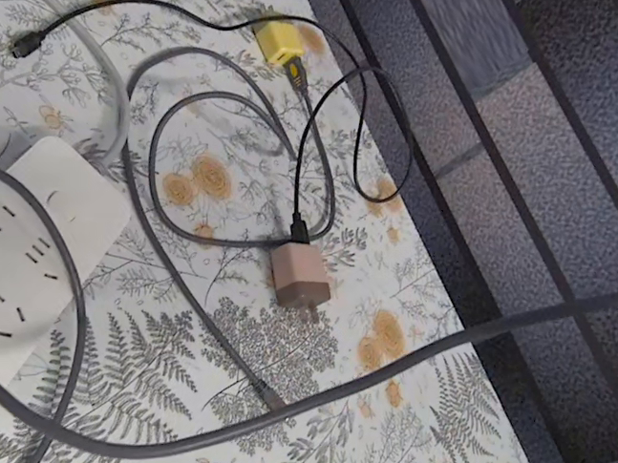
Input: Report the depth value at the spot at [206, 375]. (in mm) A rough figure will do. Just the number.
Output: 440
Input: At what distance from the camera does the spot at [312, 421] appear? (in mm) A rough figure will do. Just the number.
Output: 493
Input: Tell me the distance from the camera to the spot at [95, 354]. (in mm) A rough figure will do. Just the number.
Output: 387
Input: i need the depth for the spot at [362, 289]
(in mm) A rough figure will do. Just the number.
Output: 610
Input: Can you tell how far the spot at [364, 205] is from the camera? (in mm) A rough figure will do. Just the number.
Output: 677
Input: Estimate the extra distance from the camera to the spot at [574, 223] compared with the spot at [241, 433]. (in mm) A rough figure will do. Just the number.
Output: 298
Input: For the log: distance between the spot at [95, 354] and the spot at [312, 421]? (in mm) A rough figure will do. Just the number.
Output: 180
